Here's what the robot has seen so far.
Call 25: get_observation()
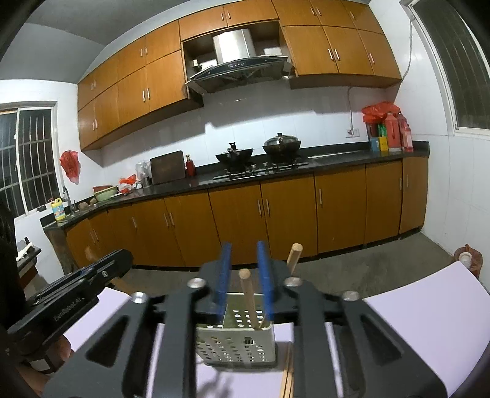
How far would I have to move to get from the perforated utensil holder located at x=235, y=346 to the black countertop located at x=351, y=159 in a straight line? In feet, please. 4.7 ft
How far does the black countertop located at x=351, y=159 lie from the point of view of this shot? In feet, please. 4.1 ft
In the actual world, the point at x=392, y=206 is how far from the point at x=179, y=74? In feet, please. 7.0 ft
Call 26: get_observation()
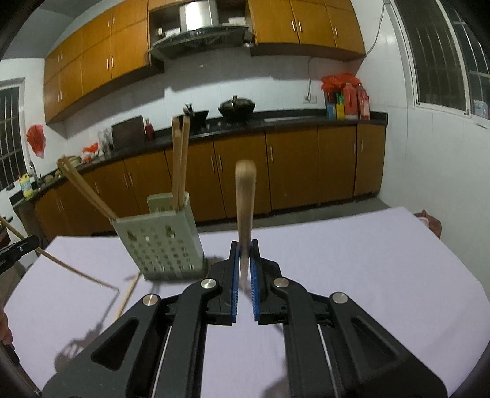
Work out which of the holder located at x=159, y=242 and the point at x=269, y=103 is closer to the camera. the holder located at x=159, y=242
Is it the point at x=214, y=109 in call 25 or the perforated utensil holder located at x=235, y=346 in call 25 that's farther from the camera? the point at x=214, y=109 in call 25
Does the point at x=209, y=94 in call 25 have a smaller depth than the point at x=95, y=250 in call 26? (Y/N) N
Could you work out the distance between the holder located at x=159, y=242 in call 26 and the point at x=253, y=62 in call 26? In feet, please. 6.4 ft
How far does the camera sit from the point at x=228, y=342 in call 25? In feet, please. 0.7 ft
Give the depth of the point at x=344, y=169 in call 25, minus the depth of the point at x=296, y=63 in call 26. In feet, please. -1.1 ft
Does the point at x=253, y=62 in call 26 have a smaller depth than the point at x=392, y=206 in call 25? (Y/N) N
